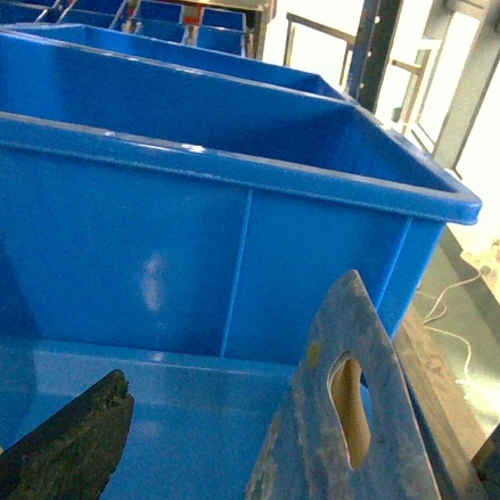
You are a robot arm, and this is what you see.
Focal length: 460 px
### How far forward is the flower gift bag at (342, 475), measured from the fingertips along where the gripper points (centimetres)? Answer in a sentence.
Counting only the direction the gripper points, the flower gift bag at (342, 475) is ahead of the jaw tips by 2.2 centimetres.

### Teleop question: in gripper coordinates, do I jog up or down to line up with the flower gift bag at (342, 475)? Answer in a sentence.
For pointing at the flower gift bag at (342, 475), the required vertical shift in the gripper's own frame is down.

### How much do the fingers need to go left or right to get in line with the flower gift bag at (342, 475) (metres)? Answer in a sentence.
In the left-right direction, the flower gift bag at (342, 475) is displaced from the claw by 0.012 metres right.

